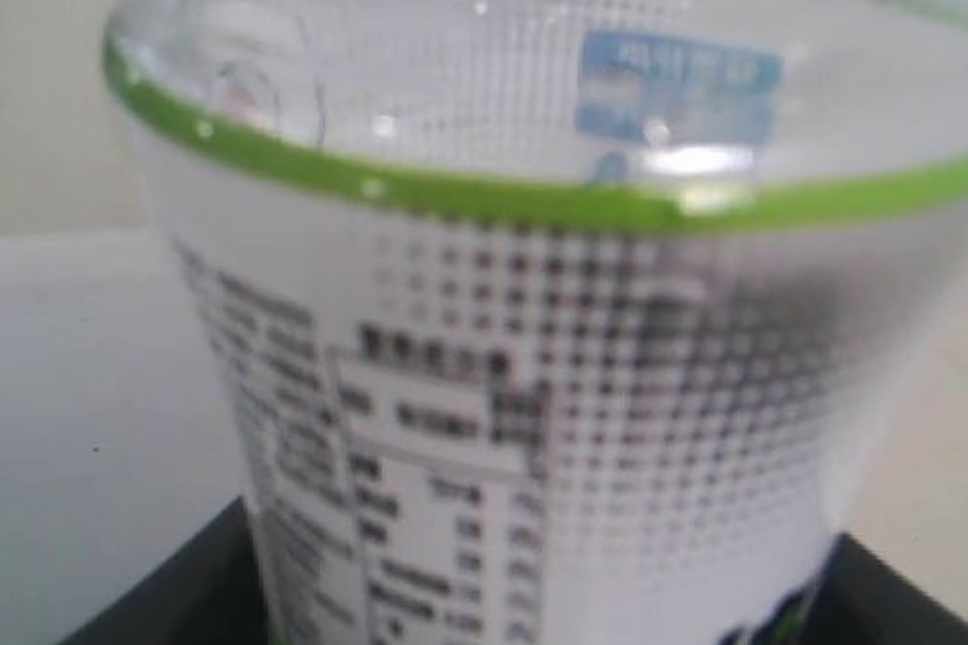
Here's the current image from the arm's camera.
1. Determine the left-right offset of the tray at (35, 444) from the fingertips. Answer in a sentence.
Compared with the fingertips, the tray at (35, 444) sits off to the side by 0.122m left.
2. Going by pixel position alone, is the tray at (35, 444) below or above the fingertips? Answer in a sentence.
The tray at (35, 444) appears above the fingertips in the picture.
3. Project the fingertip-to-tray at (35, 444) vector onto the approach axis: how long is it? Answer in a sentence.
For the fingertips to be even with the tray at (35, 444), the arm must advance 0.114m.
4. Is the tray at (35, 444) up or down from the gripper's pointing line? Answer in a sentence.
In the tool frame, the vertical direction toward the tray at (35, 444) is down.
